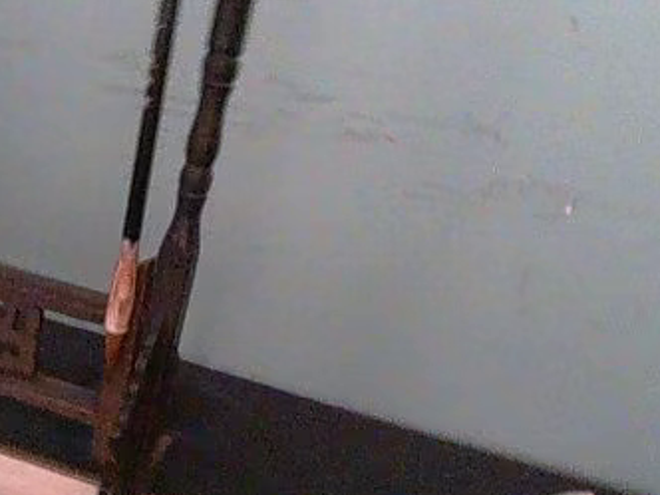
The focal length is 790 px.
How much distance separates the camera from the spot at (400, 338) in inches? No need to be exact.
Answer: Relative to the camera, the spot at (400, 338) sits at a depth of 19 inches.
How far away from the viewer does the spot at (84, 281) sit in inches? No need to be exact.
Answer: The picture puts the spot at (84, 281) at a depth of 20 inches.
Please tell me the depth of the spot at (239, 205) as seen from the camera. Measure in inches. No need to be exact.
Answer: From the viewpoint of this photo, the spot at (239, 205) is 19 inches away.
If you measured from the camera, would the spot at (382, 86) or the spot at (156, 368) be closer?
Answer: Comparing how far the spot at (382, 86) and the spot at (156, 368) are from the camera, the nearer is the spot at (156, 368).
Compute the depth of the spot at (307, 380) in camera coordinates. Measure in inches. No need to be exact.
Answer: By my estimate, the spot at (307, 380) is 20 inches from the camera.
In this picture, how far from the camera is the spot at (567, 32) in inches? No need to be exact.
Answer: The z-distance from the camera to the spot at (567, 32) is 17 inches.
